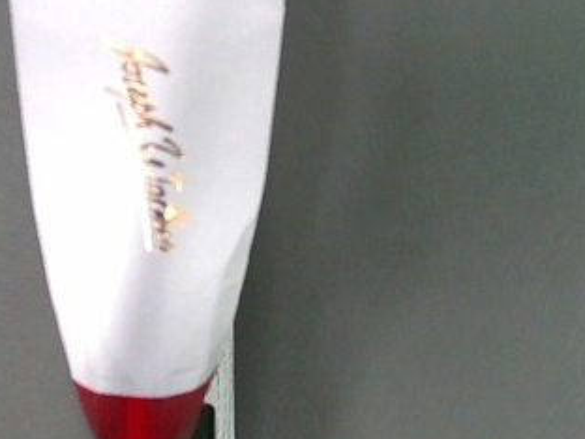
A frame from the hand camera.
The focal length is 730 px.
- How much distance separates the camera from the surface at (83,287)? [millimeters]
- About 110 mm.
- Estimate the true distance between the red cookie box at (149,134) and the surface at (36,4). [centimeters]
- About 2.4 cm.
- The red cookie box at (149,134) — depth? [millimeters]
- About 103 mm.
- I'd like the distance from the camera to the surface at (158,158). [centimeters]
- About 10.4 cm.
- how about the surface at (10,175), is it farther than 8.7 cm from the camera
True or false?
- True.
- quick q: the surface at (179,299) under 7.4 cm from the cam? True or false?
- False.
